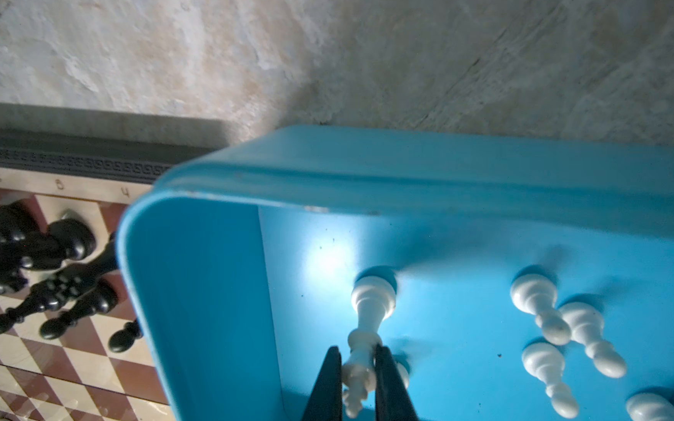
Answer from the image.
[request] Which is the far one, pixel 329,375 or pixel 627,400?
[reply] pixel 627,400
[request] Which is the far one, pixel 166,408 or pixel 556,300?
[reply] pixel 166,408
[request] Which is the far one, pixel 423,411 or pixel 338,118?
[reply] pixel 423,411
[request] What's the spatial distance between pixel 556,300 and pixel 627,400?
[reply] 6.9 centimeters
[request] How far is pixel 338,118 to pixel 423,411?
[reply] 15.0 centimeters
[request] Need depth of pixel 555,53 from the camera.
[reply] 7.3 centimeters
